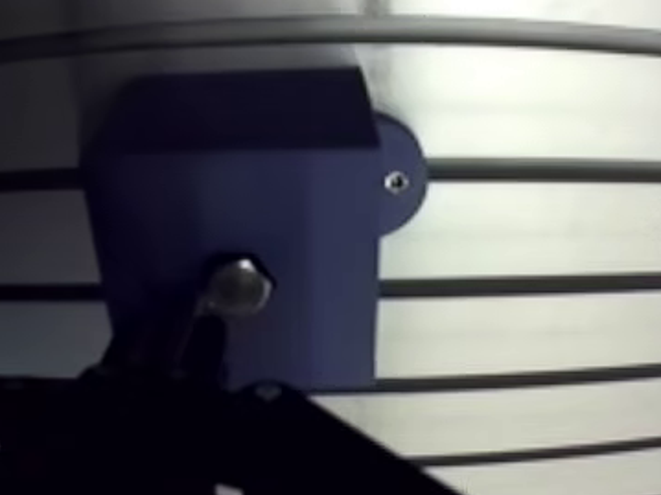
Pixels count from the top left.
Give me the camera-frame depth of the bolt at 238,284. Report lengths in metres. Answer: 0.180 m.
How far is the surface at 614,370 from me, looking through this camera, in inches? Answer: 11.9 in from the camera.
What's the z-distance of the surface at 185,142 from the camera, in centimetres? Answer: Close to 17.2 cm.
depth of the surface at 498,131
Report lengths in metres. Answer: Roughly 0.238 m.
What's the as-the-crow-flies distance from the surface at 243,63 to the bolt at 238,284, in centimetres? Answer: About 8.2 cm.
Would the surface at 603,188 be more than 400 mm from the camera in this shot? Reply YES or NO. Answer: NO
